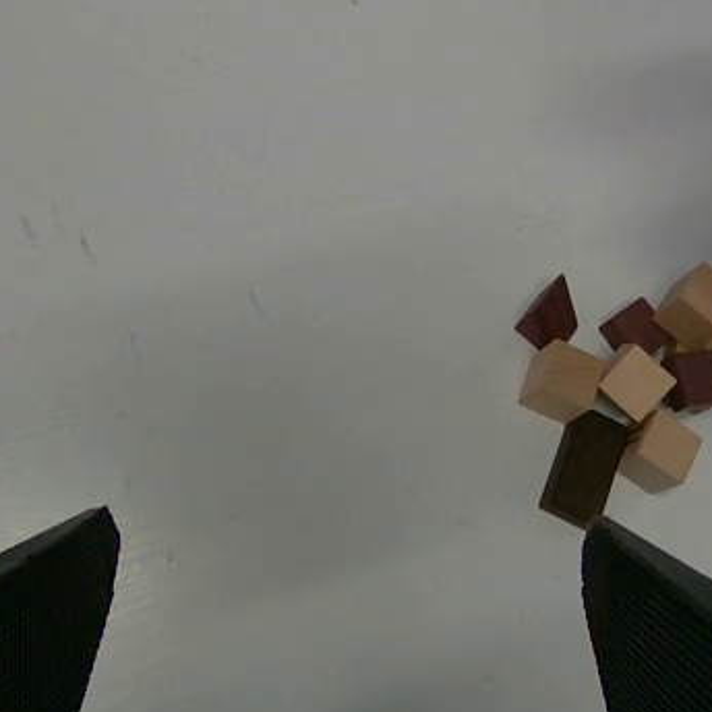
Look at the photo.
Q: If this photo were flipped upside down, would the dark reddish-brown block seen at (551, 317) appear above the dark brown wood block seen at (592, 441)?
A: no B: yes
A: A
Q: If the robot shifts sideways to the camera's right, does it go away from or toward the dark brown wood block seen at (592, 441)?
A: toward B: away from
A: A
